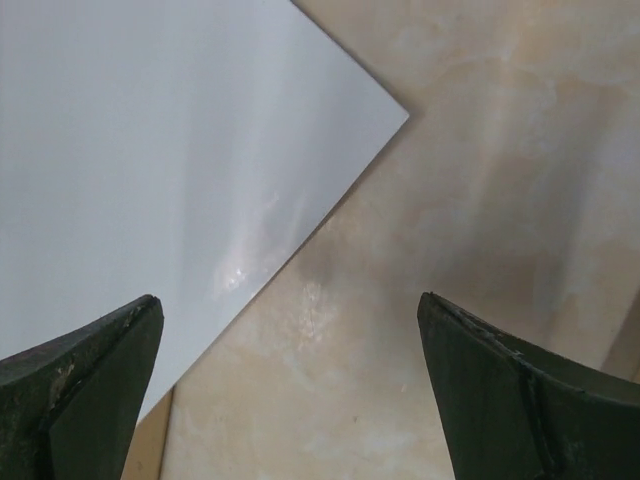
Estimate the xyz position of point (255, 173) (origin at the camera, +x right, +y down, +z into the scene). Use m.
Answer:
(-0.027, -0.028, 0.180)

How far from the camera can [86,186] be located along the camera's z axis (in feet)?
0.754

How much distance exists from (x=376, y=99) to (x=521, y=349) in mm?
97

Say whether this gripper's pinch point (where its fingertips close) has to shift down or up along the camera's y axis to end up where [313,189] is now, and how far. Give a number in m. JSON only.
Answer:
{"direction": "up", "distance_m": 0.041}

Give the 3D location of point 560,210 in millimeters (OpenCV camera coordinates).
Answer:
(73, -9, 135)

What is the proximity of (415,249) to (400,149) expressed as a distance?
1.41 inches

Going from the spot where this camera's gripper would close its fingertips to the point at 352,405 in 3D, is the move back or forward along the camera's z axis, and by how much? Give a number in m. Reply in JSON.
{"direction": "forward", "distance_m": 0.026}

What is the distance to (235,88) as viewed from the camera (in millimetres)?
180

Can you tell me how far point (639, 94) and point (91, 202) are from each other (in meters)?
0.239

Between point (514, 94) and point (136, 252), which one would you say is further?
point (136, 252)

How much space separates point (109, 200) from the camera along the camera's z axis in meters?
0.222

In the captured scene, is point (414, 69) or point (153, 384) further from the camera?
point (153, 384)

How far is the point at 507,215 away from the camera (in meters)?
0.141

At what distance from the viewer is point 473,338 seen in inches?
4.16

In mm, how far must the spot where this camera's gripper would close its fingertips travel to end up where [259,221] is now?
47

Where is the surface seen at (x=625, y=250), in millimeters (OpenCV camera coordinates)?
(89, 3, 128)

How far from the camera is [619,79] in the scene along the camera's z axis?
4.92 inches

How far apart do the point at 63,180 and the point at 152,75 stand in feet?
0.292

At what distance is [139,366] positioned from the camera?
0.123 m

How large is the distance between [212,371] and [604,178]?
17.6cm

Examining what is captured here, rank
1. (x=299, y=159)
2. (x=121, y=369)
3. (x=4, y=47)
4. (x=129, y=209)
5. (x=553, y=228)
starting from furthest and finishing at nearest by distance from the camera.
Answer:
(x=4, y=47) → (x=129, y=209) → (x=299, y=159) → (x=553, y=228) → (x=121, y=369)

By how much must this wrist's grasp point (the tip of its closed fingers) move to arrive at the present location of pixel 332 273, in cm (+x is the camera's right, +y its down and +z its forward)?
(1.5, -0.8, 2.3)

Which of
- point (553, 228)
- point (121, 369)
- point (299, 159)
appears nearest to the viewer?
point (121, 369)

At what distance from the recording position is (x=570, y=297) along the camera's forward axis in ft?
0.445

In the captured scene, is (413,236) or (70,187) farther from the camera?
(70,187)

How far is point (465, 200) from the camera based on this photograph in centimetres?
14.7

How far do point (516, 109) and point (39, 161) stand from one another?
0.827ft
